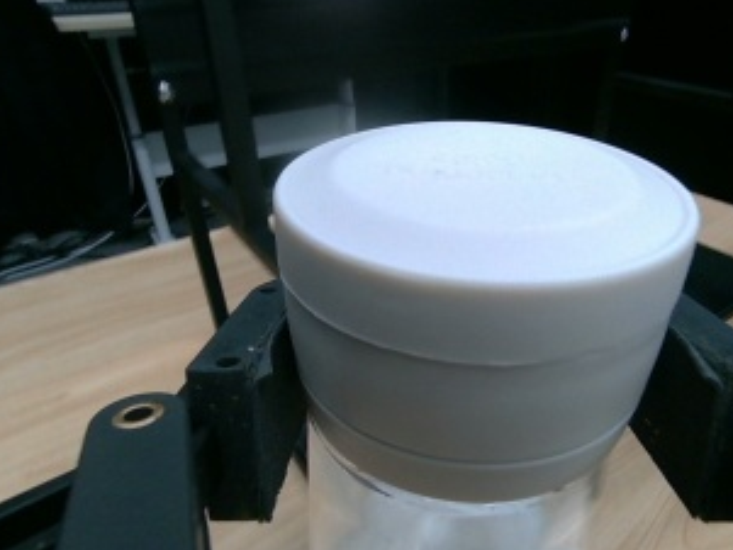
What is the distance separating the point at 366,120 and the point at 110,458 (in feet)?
5.997

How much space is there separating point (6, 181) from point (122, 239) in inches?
14.49

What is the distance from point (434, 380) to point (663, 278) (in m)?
0.029

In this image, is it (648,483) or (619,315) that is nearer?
(619,315)

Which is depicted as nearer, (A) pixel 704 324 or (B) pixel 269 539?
(A) pixel 704 324

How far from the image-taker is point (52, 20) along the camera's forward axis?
1.222 metres

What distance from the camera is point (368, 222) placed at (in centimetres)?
6.4

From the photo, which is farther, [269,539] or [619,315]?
[269,539]

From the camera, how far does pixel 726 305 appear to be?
318mm

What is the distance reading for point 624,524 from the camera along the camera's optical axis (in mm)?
210

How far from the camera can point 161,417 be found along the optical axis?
70 millimetres

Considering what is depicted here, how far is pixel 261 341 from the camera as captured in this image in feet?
0.261

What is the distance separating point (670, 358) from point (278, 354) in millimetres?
60

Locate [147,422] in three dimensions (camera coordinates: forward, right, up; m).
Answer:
(0.069, -0.028, -0.019)

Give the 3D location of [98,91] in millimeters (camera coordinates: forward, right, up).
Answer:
(1704, -825, 569)

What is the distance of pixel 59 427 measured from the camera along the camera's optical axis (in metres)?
0.272

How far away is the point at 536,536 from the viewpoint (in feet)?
0.238

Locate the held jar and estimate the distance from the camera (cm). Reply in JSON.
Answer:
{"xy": [463, 356], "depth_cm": 5.8}
